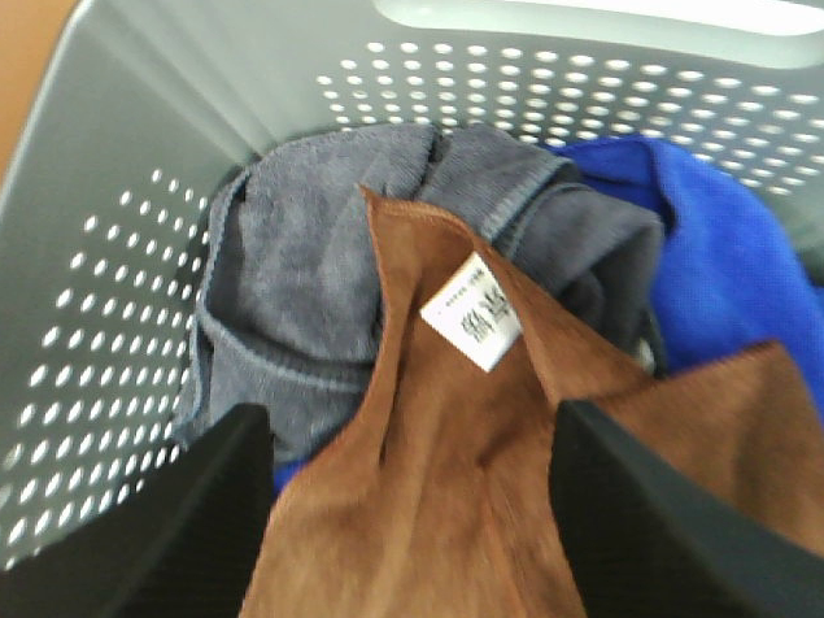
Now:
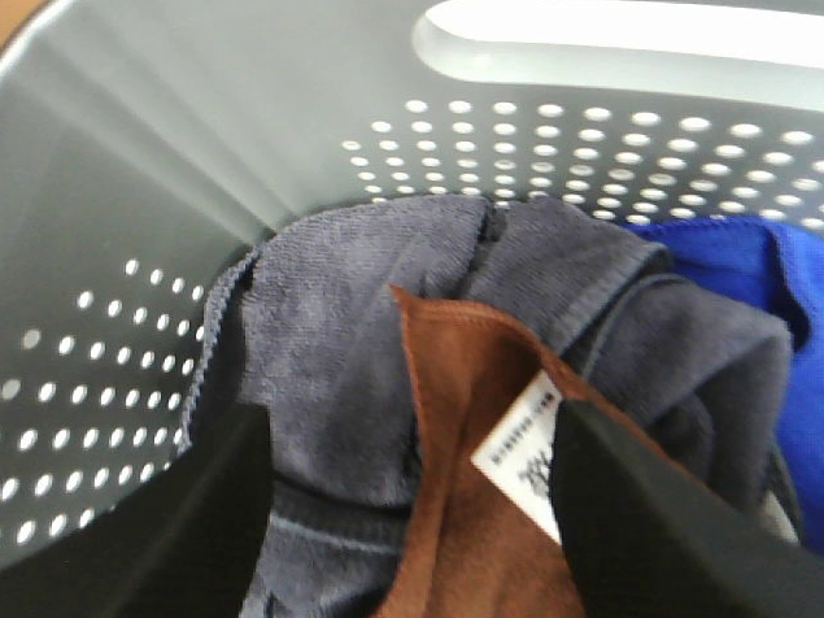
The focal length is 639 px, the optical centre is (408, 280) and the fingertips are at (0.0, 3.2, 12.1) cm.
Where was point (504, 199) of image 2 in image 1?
[448, 127]
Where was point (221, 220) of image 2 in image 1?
[220, 143]
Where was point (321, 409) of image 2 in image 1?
[306, 293]
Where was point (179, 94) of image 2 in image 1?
[193, 37]
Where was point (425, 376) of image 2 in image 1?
[386, 256]
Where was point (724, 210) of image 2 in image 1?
[618, 132]
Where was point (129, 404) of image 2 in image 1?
[154, 288]
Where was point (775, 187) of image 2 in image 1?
[648, 110]
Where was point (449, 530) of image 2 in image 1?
[406, 371]
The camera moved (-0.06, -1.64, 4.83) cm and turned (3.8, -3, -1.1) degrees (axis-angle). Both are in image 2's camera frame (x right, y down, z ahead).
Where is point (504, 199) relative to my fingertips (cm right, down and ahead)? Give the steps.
Same point in image 1: (448, 127)
Lens distortion: small
With the camera's turn undone = (448, 127) rotated by (-3.8, 3, 1.1) degrees = (483, 172)
Shift in y = 172 - 199 = -27 px
Pixels from centre = 172 - 280 = -108 px
Depth = (focal length * move down - pixels from centre * move ahead) / shift = (639 * (-1.64) - (-108) * 4.83) / (-27) = (-1047.96 - (-521.64)) / (-27) = -526.32 / (-27) = 19.5 cm
Right of the camera = (x - centre x) * depth / focal length = (504 - 408) * 19.5 / 639 = 2.9 cm
Down from the camera = (y - centre y) * depth / focal length = (199 - 280) * 19.5 / 639 = -2.5 cm
From the fingertips = (right, down, depth) - fingertips = (2.9, -2.5, 19.5) - (0.0, 3.2, 12.1) = (2.9, -5.7, 7.4) cm
If I closed now, would that point be between the fingertips? no
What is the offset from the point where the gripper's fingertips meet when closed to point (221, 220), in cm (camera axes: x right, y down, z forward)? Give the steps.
Same point in image 1: (220, 143)
Lens distortion: small
With the camera's turn undone = (220, 143) rotated by (-3.8, 3, 1.1) degrees = (260, 185)
Shift in x = 260 - 221 = 39 px
Pixels from centre = 260 - 408 = -148 px
Depth = (focal length * move right - pixels from centre * move ahead) / shift = (639 * (-0.06) - (-148) * 4.83) / 39 = (-38.34 - (-714.84)) / 39 = 676.5 / 39 = 17.3 cm
Right of the camera = (x - centre x) * depth / focal length = (221 - 408) * 17.3 / 639 = -5.1 cm
Down from the camera = (y - centre y) * depth / focal length = (220 - 280) * 17.3 / 639 = -1.6 cm
From the fingertips = (right, down, depth) - fingertips = (-5.1, -1.6, 17.3) - (0.0, 3.2, 12.1) = (-5.1, -4.8, 5.2) cm
If I closed now, would that point be between the fingertips? no
